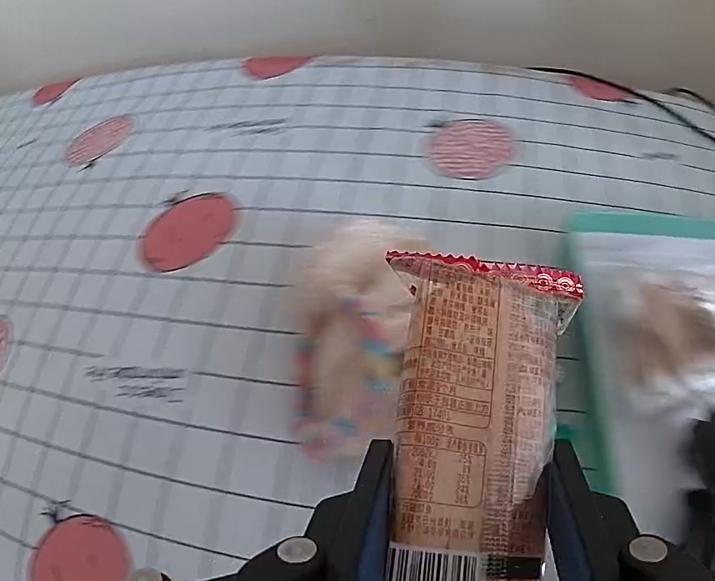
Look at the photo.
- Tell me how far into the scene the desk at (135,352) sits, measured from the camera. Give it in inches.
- 10.8 inches
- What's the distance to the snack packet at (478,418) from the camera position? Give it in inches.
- 4.1 inches
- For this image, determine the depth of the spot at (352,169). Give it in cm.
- 34.0 centimetres
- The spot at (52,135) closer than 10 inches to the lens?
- no
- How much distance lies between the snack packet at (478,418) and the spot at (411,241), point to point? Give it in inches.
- 6.8 inches
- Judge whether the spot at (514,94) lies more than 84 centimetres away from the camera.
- no
